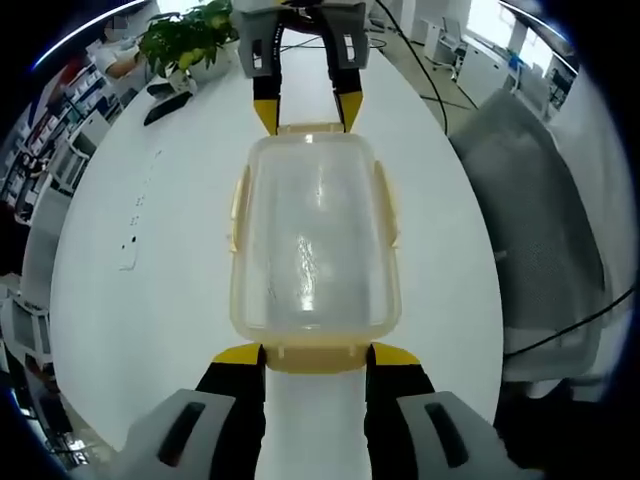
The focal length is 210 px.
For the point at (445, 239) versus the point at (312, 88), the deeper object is the point at (312, 88).
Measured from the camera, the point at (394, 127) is thirty-two centimetres away.
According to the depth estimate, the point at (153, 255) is twenty-six centimetres from the camera.
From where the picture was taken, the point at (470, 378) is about eighteen centimetres away.
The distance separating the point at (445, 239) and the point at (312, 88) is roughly forty-one centimetres.
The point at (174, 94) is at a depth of forty-four centimetres.
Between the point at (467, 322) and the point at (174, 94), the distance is ninety-four centimetres.
